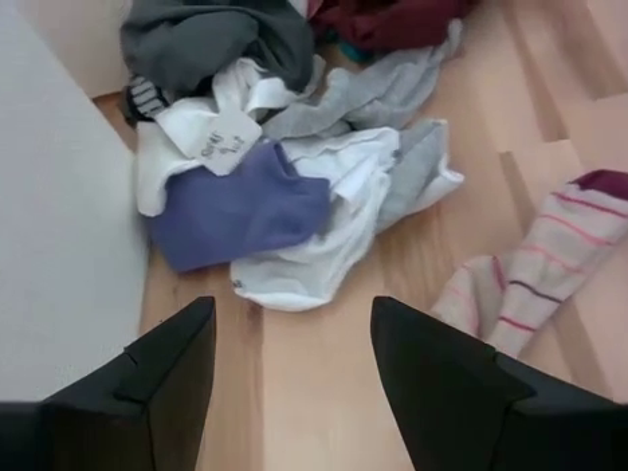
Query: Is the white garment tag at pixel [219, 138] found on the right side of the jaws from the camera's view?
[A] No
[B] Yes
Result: A
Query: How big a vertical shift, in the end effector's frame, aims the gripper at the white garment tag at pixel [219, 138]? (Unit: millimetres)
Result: 19 mm up.
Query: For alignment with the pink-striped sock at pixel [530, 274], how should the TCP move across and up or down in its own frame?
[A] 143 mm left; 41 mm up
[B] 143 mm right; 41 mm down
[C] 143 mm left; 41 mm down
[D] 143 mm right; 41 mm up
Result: B
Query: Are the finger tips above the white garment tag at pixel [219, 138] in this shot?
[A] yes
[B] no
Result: B
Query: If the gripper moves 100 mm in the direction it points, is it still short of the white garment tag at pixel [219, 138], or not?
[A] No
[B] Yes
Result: B
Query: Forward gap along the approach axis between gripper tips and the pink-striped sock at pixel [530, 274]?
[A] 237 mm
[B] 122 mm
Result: B
